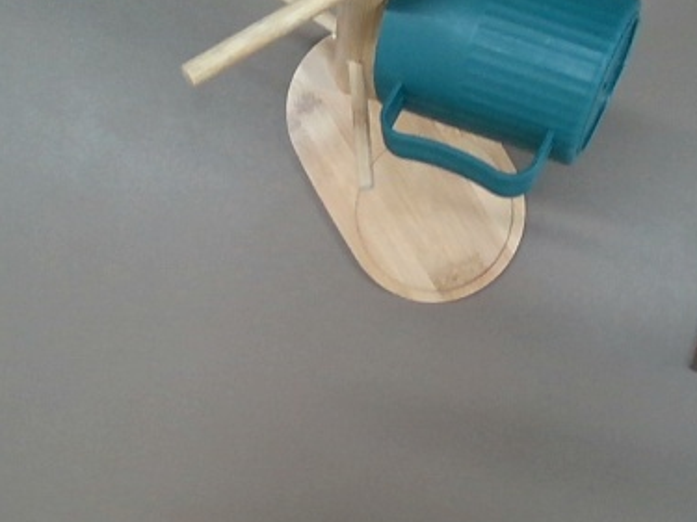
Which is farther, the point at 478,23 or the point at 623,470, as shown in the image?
the point at 623,470

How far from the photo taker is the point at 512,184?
1.016ft

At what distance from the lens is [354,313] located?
1.841 ft

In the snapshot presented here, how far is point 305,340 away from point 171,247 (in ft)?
0.409

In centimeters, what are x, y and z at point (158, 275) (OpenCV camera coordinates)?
(-14.5, 1.2, 55.5)

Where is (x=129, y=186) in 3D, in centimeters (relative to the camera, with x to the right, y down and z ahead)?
(-16.5, -5.5, 55.1)

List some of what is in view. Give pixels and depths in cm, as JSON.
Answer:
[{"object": "cup", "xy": [510, 43], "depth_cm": 30.7}]

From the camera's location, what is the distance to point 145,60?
0.546 m

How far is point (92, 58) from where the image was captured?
0.545m

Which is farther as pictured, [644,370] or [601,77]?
[644,370]

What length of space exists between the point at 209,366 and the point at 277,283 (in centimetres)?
8.5

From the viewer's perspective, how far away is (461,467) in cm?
57.1

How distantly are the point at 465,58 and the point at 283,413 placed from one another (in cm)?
34.0

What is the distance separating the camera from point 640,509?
0.577 meters

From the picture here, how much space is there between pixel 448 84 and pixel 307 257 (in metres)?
0.258

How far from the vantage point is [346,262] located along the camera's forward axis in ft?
1.833

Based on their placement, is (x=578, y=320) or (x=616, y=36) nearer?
(x=616, y=36)

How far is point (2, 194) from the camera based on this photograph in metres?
0.548
